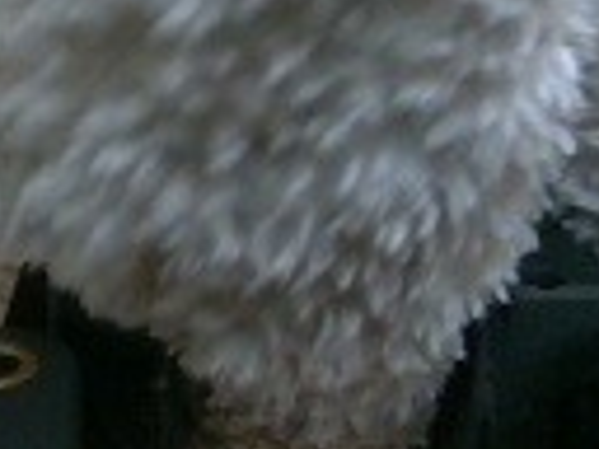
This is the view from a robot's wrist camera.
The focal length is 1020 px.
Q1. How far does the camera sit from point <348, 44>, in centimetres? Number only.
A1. 7.1

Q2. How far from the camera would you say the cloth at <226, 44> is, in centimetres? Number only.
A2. 6.9

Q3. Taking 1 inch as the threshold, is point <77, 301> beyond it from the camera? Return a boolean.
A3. True

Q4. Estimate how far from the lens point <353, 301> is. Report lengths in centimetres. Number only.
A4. 8.0

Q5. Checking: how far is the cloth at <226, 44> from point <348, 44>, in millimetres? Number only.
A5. 9

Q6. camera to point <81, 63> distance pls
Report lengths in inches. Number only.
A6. 2.7

